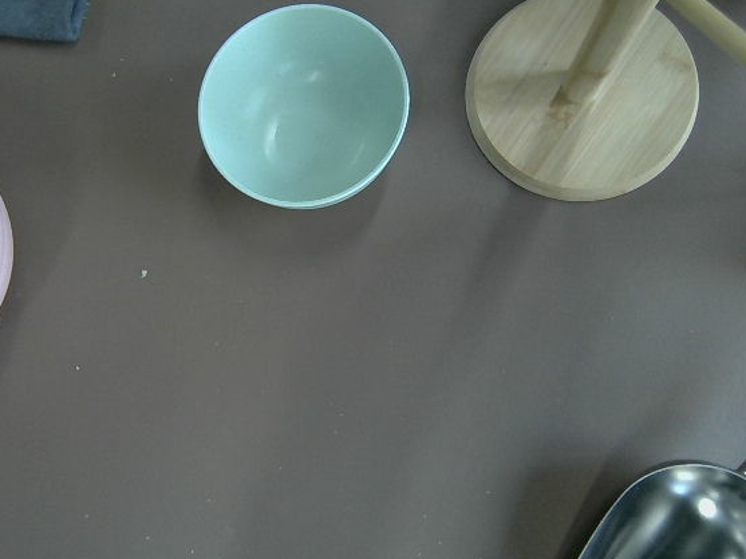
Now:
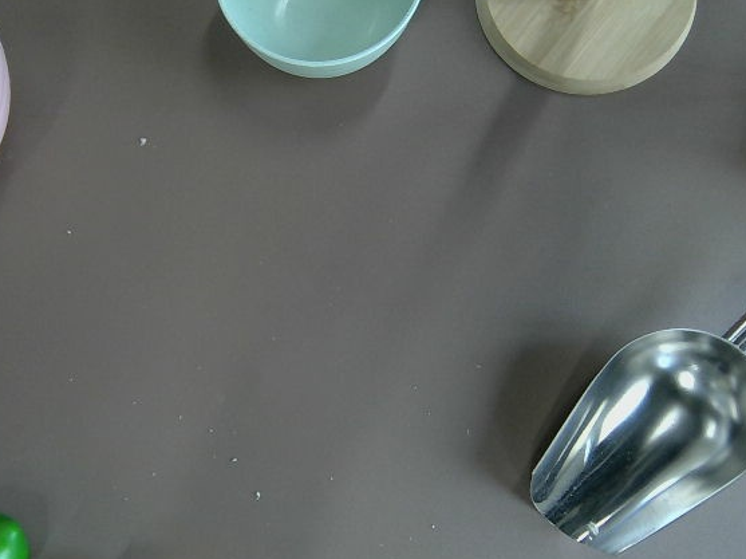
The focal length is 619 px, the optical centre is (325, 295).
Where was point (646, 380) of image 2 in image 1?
[662, 510]
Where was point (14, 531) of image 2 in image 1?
out of view
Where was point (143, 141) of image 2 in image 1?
[144, 273]
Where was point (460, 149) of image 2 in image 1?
[458, 265]
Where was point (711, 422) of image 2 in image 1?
[735, 556]
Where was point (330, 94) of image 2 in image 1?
[324, 215]
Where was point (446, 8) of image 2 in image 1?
[437, 119]
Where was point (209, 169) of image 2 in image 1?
[209, 298]
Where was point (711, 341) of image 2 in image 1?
[728, 474]
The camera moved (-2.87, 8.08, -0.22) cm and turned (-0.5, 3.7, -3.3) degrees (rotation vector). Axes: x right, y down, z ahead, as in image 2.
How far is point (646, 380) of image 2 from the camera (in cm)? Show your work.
Same point in image 1: (662, 510)
Lens distortion: small
Corrected for the turn = (662, 510) rotated by (0.5, -3.7, 3.3) degrees = (599, 515)
Disparity in y = 515 − 380 = 135 px
Pixels from centre = 515 − 295 = 220 px
Depth = (focal length × move down − pixels from centre × move ahead) / disparity = (619 × 8.08 − 220 × (-0.22)) / 135 = (5001.52 − (-48.4)) / 135 = 5049.92 / 135 = 37.4 cm
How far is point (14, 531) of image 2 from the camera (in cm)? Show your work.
Same point in image 1: out of view, so can't triangulate
Depth by eye ≈ 38.1 cm
